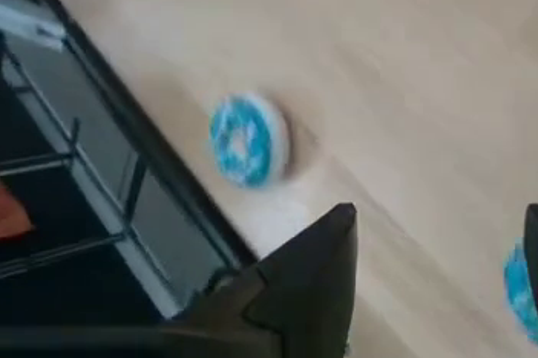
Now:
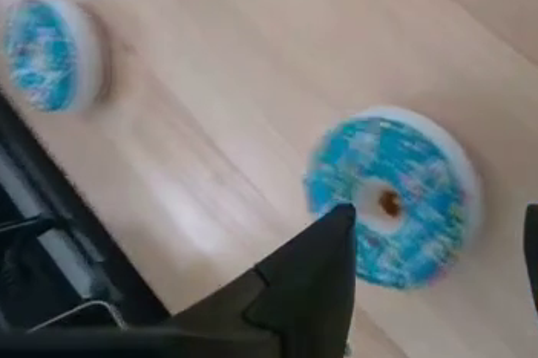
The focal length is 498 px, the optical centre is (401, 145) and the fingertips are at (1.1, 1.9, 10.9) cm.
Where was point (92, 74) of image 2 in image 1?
[281, 157]
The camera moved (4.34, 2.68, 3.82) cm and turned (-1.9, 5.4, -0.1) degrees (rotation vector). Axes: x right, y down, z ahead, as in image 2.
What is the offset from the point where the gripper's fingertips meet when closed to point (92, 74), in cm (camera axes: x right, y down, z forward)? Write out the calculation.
In image 1: (281, 157)
Lens distortion: small
Corrected for the turn = (281, 157) rotated by (1.9, -5.4, 0.1) degrees = (230, 140)
Disparity in x = 230 - 92 = 138 px
Pixels from centre = 230 - 401 = -171 px
Depth = (focal length · move right - pixels from centre · move ahead) / disparity = (498 · 4.34 - (-171) · 3.82) / 138 = (2161.32 - (-653.22)) / 138 = 2814.54 / 138 = 20.4 cm
Right of the camera ≈ -12.8 cm
Down from the camera ≈ -3.0 cm
From the fingertips = (right, down, depth) - fingertips = (-12.8, -3.0, 20.4) - (1.1, 1.9, 10.9) = (-13.9, -4.9, 9.5) cm
Is that point where the fingertips would close? no
